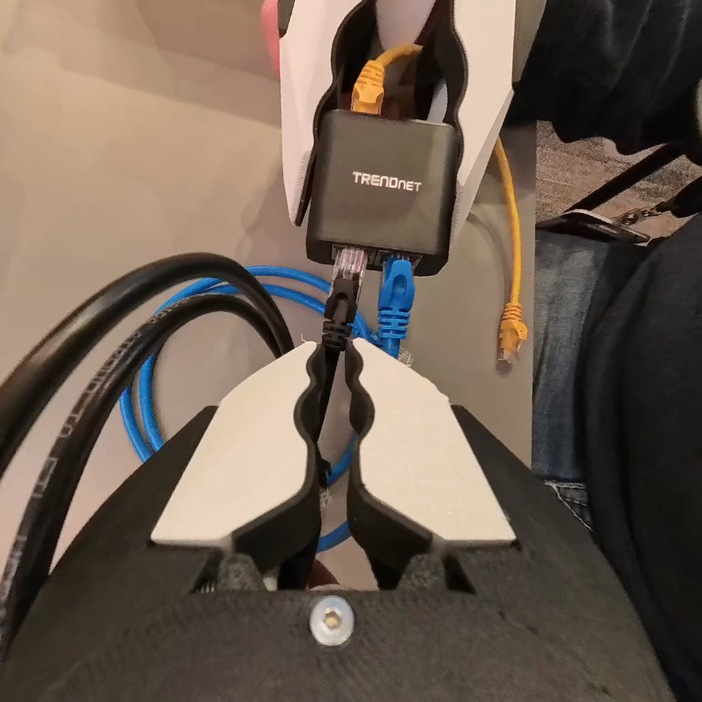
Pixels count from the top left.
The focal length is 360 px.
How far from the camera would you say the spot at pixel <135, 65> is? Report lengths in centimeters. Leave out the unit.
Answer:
24.3
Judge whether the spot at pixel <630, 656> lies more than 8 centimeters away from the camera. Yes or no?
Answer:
no
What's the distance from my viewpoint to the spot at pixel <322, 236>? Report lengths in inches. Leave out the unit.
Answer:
5.1
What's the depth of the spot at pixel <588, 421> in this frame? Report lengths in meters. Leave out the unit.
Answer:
0.243
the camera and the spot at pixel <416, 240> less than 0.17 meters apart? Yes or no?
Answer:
yes
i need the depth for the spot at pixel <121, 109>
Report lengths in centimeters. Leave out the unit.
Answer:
23.4
